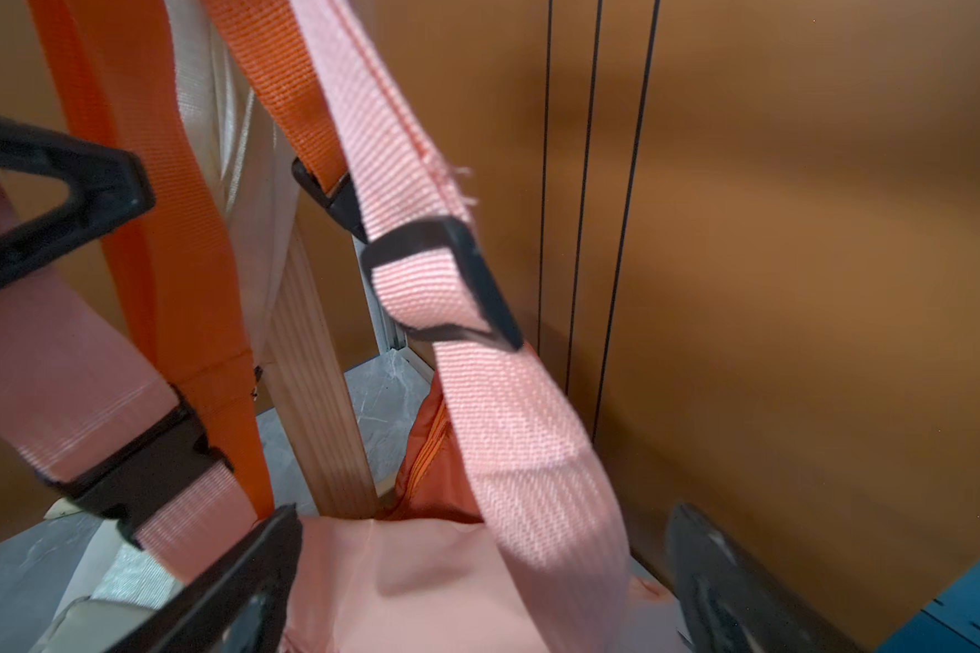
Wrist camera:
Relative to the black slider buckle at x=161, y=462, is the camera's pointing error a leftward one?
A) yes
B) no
B

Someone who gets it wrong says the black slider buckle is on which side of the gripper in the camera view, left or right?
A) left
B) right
B

